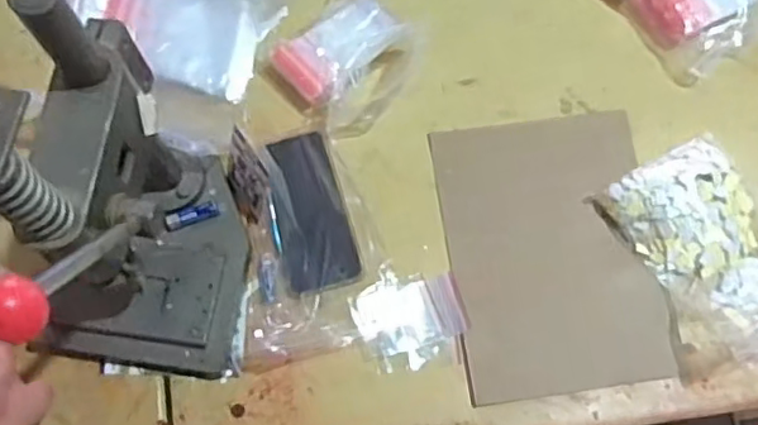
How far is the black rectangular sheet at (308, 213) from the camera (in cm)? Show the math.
Opposite edges: (286, 139), (330, 290)
True size ≈ 14.9 cm
Apparent size = sqrt((330 - 286)^2 + (290 - 139)^2) = 157 px
Focal length ≈ 710 px
Distance from the camera = focal length * true size / apparent size = 710 * 14.9 / 157 = 67.4 cm
